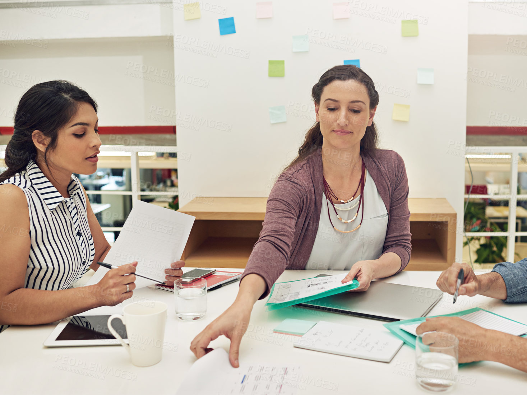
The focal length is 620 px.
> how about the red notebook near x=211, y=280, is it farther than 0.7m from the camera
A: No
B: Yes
B
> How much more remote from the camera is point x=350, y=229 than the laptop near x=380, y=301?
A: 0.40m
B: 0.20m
A
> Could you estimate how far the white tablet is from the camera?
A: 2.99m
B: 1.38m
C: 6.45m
B
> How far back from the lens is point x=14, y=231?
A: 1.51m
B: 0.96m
A
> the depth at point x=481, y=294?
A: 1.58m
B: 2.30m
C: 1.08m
A
